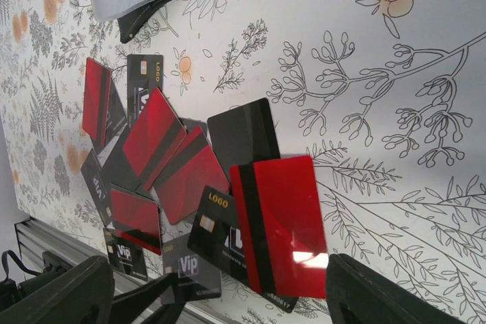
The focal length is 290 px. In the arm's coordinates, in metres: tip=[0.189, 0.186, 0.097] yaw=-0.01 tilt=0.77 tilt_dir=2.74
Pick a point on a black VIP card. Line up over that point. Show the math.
Black VIP card: at (125, 252)
Where the gripper would land: (334, 205)
Offset right in the picture ≈ -0.232 m
Offset up in the picture ≈ -0.104 m
Picture right, in the arm's axes = (cos(yaw), sin(yaw)) = (cos(-0.01), sin(-0.01)) = (1.000, -0.010)
Picture up, in the arm's axes = (-sin(yaw), cos(yaw)) = (0.010, 1.000)
Move = offset right * picture right + offset up * picture up = -0.232 * (1.000, -0.010) + (-0.104) * (0.010, 1.000) = (-0.233, -0.102) m
Goal = tip + move = (0.189, 0.186) + (-0.233, -0.102) = (-0.044, 0.084) m
Length of the move = sqrt((-0.233)^2 + (-0.102)^2) = 0.254 m
Lined up before the move (within 0.02 m)? 0.254 >= 0.02, so no
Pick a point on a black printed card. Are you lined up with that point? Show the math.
Black printed card: at (216, 243)
Where the gripper would land: (334, 205)
Offset right in the picture ≈ -0.087 m
Offset up in the picture ≈ -0.048 m
Picture right, in the arm's axes = (cos(yaw), sin(yaw)) = (cos(-0.01), sin(-0.01)) = (1.000, -0.010)
Picture up, in the arm's axes = (-sin(yaw), cos(yaw)) = (0.010, 1.000)
Move = offset right * picture right + offset up * picture up = -0.087 * (1.000, -0.010) + (-0.048) * (0.010, 1.000) = (-0.087, -0.047) m
Goal = tip + move = (0.189, 0.186) + (-0.087, -0.047) = (0.102, 0.139) m
Length of the move = sqrt((-0.087)^2 + (-0.047)^2) = 0.099 m
Lined up (within 0.02 m)? 0.099 >= 0.02, so no
